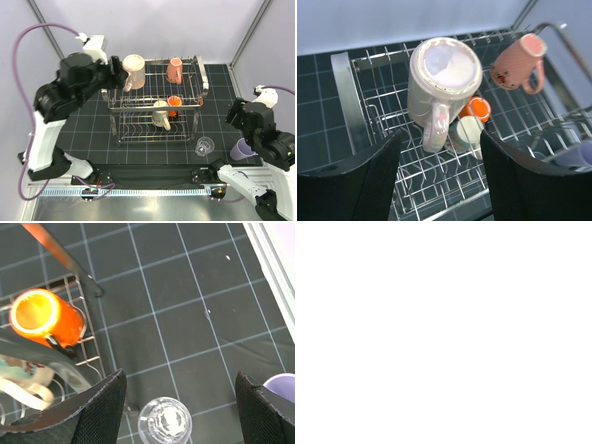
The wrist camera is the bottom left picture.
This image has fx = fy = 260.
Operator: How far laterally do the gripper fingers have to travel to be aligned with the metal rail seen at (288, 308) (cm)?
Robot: Roughly 21.0 cm right.
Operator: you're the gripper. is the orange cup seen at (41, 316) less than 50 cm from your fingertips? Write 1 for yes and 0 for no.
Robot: 1
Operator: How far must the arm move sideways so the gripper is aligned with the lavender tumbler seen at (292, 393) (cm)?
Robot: Should be 16.5 cm right.
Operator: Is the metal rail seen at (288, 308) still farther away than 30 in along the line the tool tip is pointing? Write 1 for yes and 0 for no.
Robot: 0
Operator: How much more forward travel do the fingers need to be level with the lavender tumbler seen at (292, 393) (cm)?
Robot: That'd be 11.0 cm.
